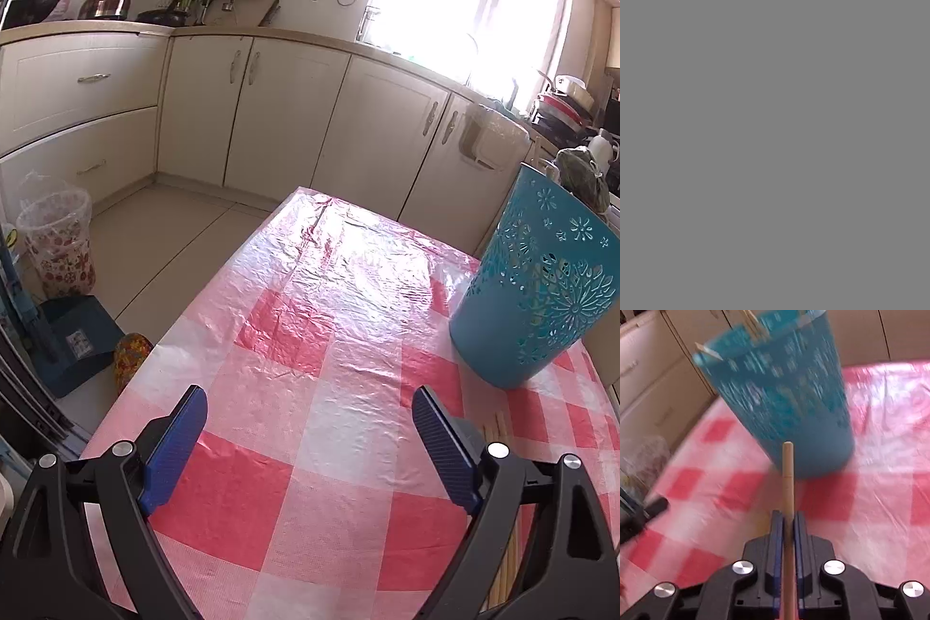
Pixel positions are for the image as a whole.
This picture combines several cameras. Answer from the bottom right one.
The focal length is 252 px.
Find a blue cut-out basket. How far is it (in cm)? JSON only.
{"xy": [789, 405], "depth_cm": 19.5}
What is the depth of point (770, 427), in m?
0.214
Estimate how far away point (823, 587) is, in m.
0.074
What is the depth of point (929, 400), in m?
0.273
